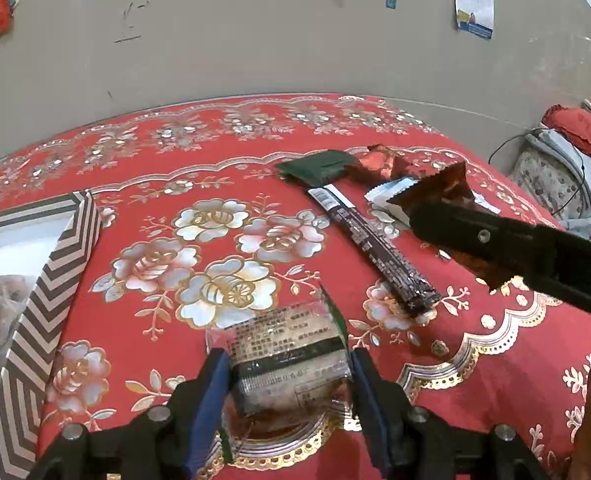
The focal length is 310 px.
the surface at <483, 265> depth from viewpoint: 11.7 centimetres
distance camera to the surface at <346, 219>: 22.2 centimetres
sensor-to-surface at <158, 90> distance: 50.5 centimetres
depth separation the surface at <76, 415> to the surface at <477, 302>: 7.9 centimetres
